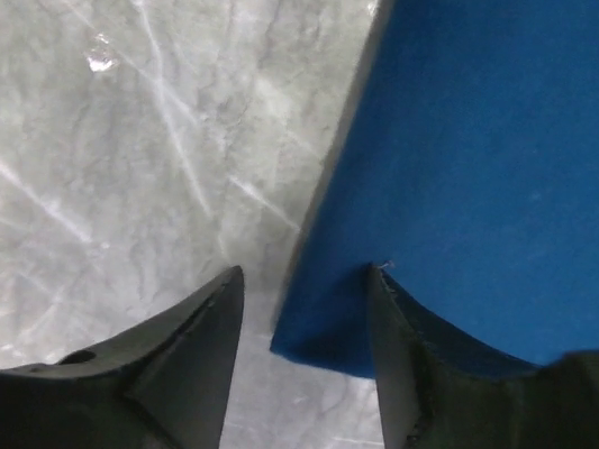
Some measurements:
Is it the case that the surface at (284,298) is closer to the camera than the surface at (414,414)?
nope

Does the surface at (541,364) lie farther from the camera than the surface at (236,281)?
yep

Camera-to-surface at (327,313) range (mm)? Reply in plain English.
The camera is separated from the surface at (327,313) by 154 millimetres.

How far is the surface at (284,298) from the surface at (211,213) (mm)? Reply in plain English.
The surface at (284,298) and the surface at (211,213) are 39 millimetres apart.

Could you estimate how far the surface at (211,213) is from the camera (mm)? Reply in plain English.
The z-distance from the camera to the surface at (211,213) is 145 millimetres.

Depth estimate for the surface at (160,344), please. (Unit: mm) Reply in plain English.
As far as I can tell, the surface at (160,344) is 84 millimetres from the camera.

